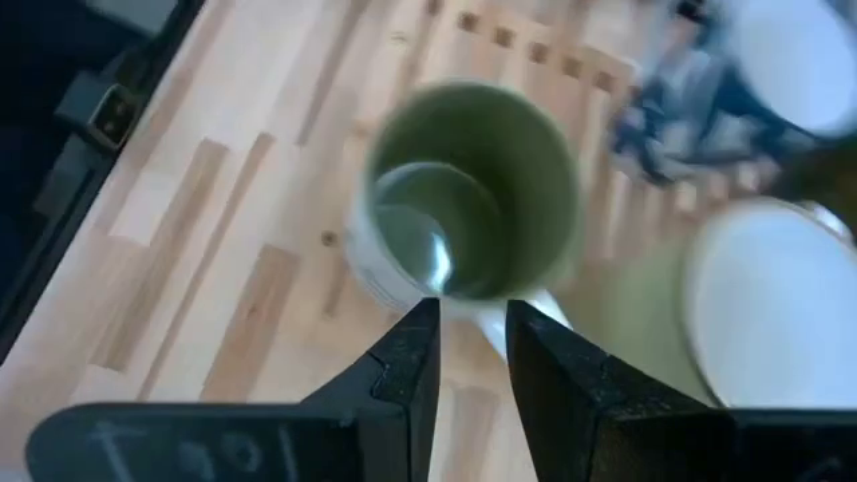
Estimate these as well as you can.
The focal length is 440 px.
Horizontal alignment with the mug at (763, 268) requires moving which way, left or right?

right

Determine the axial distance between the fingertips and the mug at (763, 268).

around 6.1 centimetres

